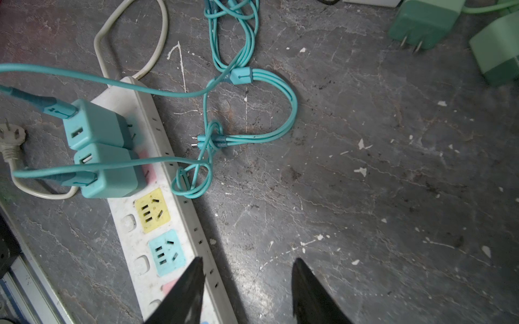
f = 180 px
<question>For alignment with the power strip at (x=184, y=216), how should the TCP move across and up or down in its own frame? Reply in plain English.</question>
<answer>The gripper should go 0.063 metres left and 0.040 metres down.</answer>
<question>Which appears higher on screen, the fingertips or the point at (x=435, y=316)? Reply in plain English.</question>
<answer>The fingertips are higher in the picture.</answer>
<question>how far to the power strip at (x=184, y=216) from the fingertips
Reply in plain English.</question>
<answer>Something like 0.109 metres.</answer>
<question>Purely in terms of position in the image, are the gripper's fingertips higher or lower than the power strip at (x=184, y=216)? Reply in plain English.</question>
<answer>The gripper's fingertips are lower in the image.</answer>
